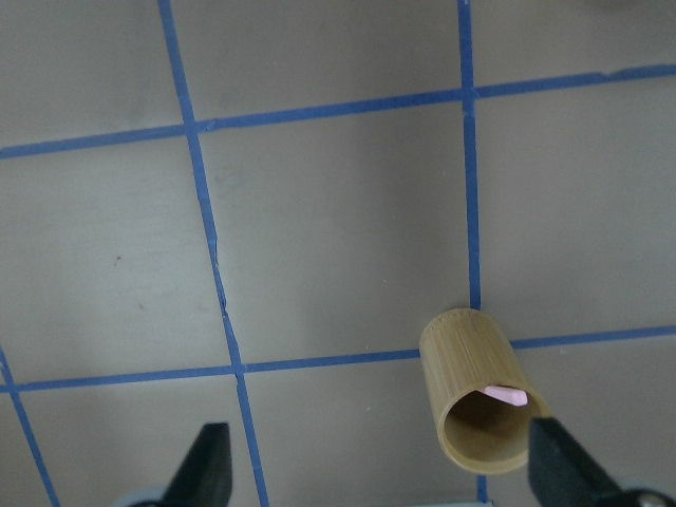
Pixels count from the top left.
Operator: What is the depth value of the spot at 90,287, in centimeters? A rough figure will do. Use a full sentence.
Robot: The estimated depth of the spot at 90,287 from the camera is 47 cm.
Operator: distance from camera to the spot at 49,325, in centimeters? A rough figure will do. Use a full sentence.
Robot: The z-distance from the camera to the spot at 49,325 is 49 cm.
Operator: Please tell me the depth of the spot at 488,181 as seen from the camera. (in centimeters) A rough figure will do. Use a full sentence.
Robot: Along the camera's viewing axis, the spot at 488,181 is 43 cm out.
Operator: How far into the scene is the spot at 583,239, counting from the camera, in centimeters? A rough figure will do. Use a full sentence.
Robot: The depth of the spot at 583,239 is 44 cm.
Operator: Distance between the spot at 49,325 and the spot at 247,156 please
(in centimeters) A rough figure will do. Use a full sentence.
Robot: The distance separating the spot at 49,325 and the spot at 247,156 is roughly 27 cm.
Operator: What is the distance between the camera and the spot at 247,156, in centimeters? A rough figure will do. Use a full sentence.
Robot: The distance from the camera to the spot at 247,156 is 43 cm.
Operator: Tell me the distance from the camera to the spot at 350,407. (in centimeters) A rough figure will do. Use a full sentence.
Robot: In camera coordinates, the spot at 350,407 has a depth of 50 cm.
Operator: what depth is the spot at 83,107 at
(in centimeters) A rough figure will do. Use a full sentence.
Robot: The scene depth at the spot at 83,107 is 42 cm.
